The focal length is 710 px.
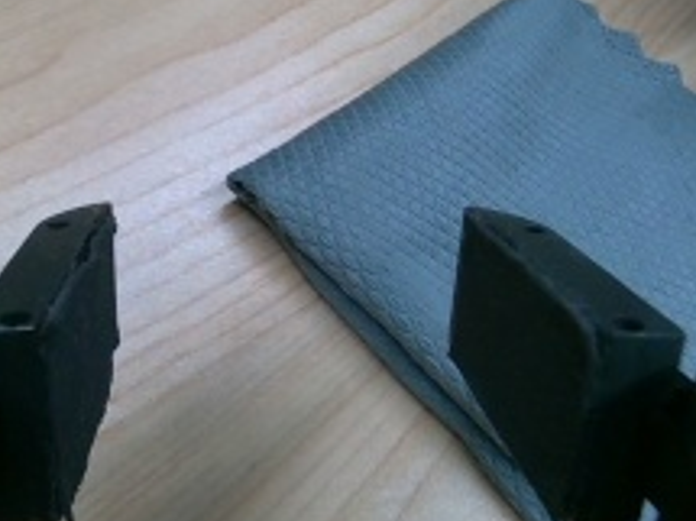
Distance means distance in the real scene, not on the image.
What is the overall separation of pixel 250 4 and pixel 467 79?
0.058 m

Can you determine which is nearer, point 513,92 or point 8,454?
point 8,454

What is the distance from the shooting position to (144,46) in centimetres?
16.3

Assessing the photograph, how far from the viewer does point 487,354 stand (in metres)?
0.097

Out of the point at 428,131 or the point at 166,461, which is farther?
the point at 428,131

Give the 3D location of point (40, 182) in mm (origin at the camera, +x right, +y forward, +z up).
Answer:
(-65, 140, 16)

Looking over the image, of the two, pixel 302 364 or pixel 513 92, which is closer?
pixel 302 364

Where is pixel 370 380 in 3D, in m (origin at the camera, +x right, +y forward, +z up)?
(0.004, 0.143, -0.023)

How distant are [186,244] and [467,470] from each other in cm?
7.0

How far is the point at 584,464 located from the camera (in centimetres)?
7.9

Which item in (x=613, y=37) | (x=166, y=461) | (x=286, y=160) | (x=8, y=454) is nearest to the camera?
(x=8, y=454)

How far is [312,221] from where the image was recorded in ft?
0.464

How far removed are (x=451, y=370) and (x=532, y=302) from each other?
5.6 cm

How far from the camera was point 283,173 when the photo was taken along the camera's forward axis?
144 millimetres

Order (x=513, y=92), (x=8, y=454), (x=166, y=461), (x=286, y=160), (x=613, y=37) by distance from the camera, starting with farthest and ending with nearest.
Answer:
(x=613, y=37) → (x=513, y=92) → (x=286, y=160) → (x=166, y=461) → (x=8, y=454)

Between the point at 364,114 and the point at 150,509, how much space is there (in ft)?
0.301

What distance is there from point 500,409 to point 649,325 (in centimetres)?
2.4

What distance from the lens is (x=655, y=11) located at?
8.63 inches

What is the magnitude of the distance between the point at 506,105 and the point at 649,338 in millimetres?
108

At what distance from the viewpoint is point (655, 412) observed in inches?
3.08

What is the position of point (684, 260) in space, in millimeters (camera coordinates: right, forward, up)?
(74, 174, 0)

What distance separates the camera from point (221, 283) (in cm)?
14.2

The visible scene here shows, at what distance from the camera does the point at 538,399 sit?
8.5cm
